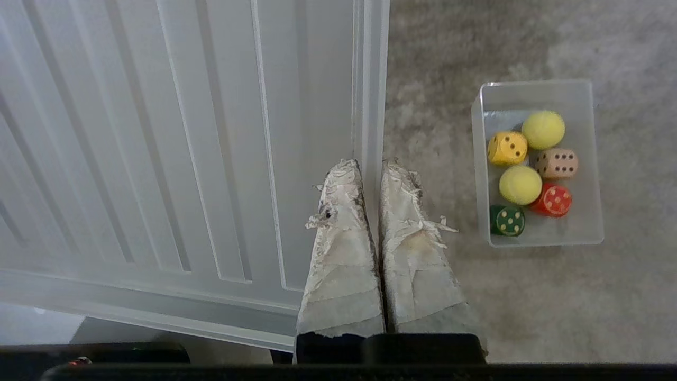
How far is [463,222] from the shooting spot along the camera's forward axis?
0.619m

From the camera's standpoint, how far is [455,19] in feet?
2.108

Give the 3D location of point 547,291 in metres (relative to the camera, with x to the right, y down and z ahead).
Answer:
(0.370, 0.175, 0.604)

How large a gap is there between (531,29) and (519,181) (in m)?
0.300

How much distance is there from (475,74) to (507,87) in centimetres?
9.6

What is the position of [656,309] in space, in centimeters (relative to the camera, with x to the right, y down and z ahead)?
(56.1, 20.6, 60.1)

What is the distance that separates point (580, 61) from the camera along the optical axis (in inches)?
24.56

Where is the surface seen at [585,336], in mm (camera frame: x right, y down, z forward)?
(435, 253, 599)

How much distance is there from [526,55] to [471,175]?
24.9 centimetres

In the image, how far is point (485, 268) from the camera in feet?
2.005

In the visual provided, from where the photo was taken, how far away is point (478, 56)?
0.635m

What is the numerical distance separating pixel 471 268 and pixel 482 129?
24.4 cm

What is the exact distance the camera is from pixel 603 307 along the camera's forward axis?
1.973ft

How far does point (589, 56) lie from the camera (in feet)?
2.047

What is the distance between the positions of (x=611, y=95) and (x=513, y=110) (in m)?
0.206

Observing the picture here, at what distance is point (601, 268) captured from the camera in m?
0.605

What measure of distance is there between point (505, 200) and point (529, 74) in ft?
0.792

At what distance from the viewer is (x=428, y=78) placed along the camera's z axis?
2.096 ft
